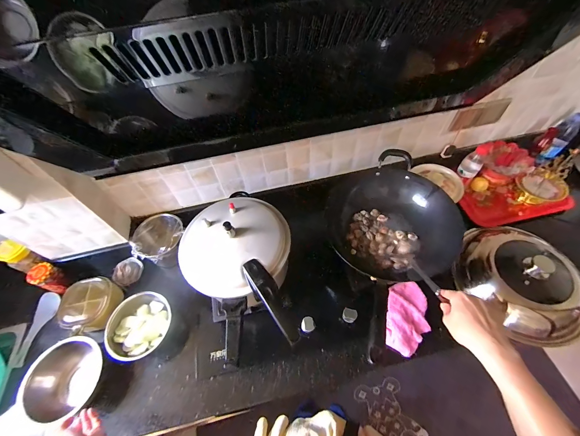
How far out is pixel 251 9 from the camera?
41.8 centimetres

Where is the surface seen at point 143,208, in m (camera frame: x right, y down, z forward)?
(-0.488, -0.032, 0.864)

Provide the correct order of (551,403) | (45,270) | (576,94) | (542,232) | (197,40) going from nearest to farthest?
(197,40)
(551,403)
(45,270)
(576,94)
(542,232)

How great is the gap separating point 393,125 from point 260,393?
84.3 cm

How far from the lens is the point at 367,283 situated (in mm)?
735

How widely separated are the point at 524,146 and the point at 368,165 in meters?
0.566

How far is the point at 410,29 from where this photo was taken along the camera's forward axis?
1.586 feet

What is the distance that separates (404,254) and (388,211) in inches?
5.89

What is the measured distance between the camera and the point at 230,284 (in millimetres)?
606

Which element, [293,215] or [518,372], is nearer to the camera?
[518,372]

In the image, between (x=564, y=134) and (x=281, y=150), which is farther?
(x=564, y=134)

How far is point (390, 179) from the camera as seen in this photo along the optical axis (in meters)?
0.816

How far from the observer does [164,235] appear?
86.9cm

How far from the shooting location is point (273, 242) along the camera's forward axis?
1.974 ft

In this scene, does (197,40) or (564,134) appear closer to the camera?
(197,40)

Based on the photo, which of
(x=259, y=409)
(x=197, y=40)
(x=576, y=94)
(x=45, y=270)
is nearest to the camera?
(x=197, y=40)

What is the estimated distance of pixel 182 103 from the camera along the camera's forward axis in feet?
2.255

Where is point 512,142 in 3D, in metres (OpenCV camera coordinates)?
(0.814, -0.275, 0.947)

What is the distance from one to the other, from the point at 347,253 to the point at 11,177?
0.827 metres

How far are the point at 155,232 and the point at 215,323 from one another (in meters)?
0.365

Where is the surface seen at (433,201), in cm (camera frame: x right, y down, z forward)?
(41.3, -4.9, 74.4)

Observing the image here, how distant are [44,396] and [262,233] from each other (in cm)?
66.7

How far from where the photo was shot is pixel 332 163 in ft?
2.844
